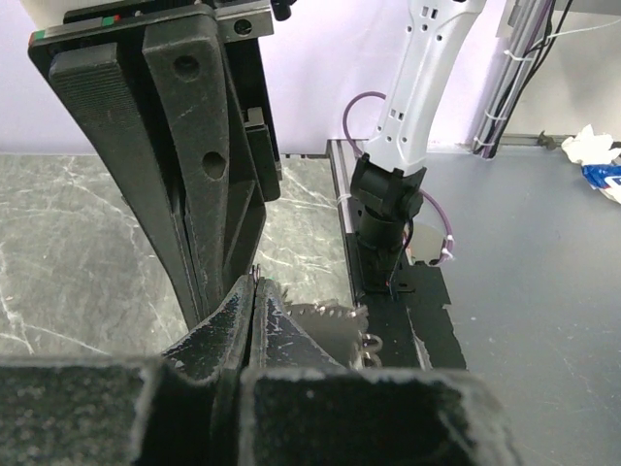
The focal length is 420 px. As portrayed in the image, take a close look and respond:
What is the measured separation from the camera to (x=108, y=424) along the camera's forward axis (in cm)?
3.0

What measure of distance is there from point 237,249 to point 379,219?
403mm

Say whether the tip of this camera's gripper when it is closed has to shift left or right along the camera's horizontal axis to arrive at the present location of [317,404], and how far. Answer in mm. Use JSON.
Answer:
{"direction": "right", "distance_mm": 19}

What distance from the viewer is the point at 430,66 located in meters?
0.443

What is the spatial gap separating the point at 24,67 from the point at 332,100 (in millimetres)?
556

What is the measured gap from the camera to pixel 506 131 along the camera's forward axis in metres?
0.901

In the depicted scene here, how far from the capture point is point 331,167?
78.8 centimetres

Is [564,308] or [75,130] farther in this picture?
[75,130]

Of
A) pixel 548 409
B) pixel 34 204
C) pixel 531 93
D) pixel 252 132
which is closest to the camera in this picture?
pixel 252 132

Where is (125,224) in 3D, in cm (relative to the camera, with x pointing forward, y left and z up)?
(62.9, 28.8, 1.3)

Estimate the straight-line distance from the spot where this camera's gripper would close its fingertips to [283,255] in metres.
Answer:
0.460

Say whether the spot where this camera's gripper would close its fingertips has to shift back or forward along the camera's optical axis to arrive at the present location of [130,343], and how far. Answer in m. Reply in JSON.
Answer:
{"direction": "forward", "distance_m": 0.333}

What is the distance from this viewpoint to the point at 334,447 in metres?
0.030

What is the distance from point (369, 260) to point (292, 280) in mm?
110

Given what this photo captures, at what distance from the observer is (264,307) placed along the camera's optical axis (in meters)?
0.110

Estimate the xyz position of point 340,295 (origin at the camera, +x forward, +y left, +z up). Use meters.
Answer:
(0.562, -0.038, -0.083)

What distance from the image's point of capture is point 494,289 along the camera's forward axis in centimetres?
58.7

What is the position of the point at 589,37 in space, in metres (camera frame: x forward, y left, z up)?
(0.786, -0.495, 0.349)

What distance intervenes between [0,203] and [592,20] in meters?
1.053

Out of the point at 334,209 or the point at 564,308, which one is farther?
the point at 334,209

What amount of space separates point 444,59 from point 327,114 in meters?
0.386

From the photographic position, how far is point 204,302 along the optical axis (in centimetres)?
15.4

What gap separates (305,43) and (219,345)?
72.0 centimetres

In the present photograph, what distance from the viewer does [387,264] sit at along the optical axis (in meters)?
0.587

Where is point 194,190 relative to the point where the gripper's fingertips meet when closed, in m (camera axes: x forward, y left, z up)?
(-0.006, 0.022, 0.033)

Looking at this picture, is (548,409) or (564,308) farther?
(564,308)

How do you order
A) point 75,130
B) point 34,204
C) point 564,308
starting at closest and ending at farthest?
point 564,308 < point 34,204 < point 75,130
